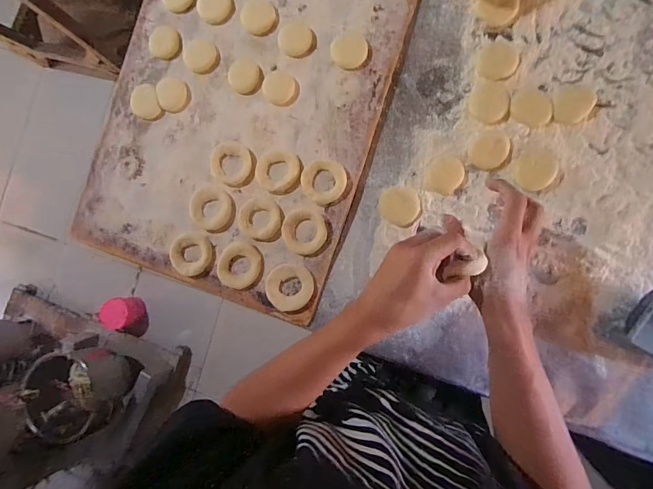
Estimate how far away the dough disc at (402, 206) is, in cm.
53.2
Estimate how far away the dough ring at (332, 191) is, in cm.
53.5
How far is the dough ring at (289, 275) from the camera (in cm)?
53.3
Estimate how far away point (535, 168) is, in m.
0.494
